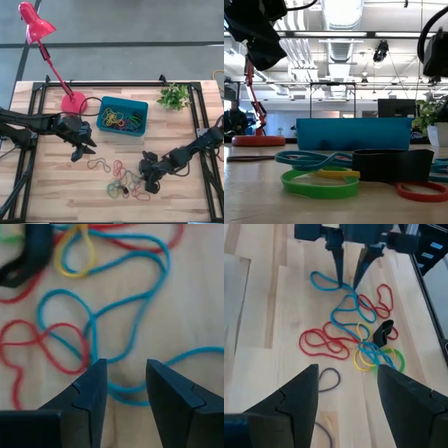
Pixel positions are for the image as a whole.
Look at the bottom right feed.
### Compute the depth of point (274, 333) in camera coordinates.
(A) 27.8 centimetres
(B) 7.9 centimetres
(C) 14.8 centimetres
A

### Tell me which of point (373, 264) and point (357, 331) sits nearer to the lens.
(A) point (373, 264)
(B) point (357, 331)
B

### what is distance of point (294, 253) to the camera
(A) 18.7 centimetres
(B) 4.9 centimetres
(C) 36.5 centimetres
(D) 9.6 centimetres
C

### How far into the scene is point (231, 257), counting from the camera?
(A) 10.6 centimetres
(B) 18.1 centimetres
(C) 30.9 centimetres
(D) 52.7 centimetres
C

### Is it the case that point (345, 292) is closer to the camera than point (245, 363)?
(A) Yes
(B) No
B

